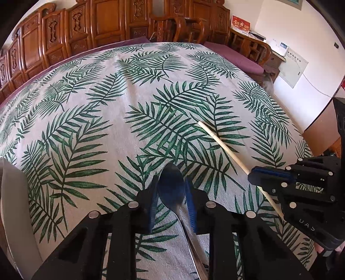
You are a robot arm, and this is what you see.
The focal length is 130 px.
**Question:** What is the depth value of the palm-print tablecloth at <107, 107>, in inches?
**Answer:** Approximately 7.0in.

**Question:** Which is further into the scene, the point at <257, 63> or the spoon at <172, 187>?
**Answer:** The point at <257, 63>.

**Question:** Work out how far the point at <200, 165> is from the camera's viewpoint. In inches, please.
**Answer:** Approximately 5.8in.

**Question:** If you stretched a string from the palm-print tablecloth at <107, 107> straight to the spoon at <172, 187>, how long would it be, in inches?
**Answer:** Approximately 5.9in.

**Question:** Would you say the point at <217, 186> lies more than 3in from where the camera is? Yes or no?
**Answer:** Yes.

